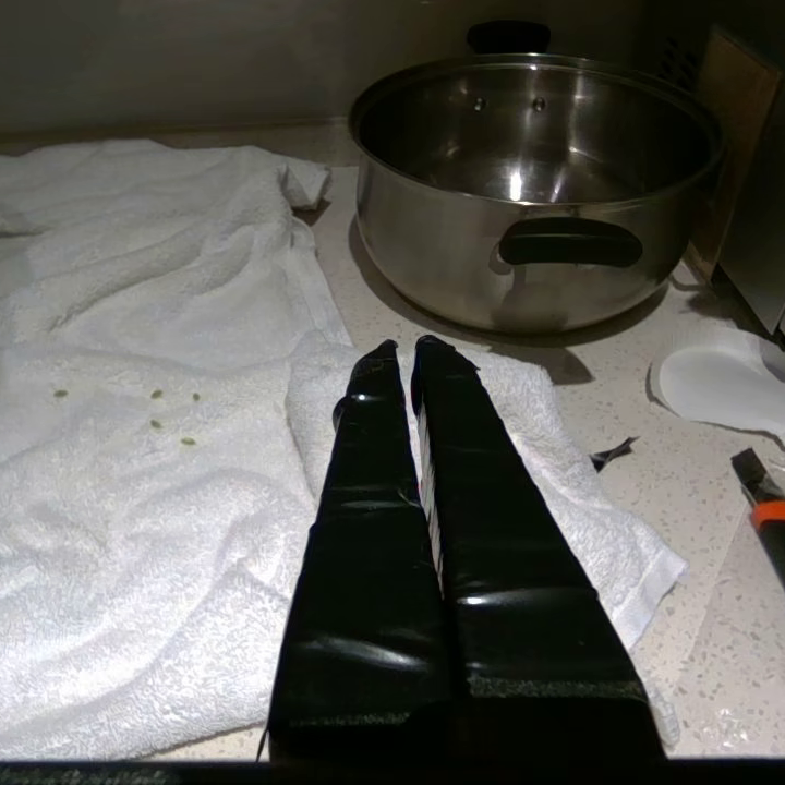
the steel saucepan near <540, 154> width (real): 217 millimeters
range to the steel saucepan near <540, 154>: 587 millimeters
